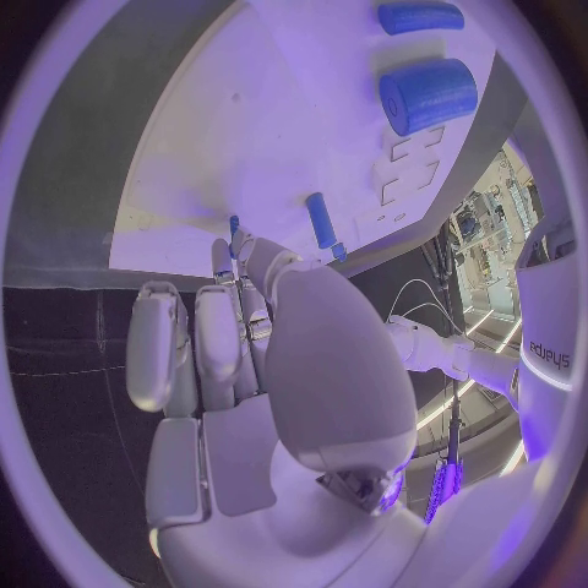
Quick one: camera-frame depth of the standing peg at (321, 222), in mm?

132 mm.

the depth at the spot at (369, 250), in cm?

40.7 cm.

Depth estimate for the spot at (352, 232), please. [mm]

245 mm.

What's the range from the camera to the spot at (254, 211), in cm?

15.1 cm.

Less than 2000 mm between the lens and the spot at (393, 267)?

Yes.

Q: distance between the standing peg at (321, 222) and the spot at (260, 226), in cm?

7.5 cm.

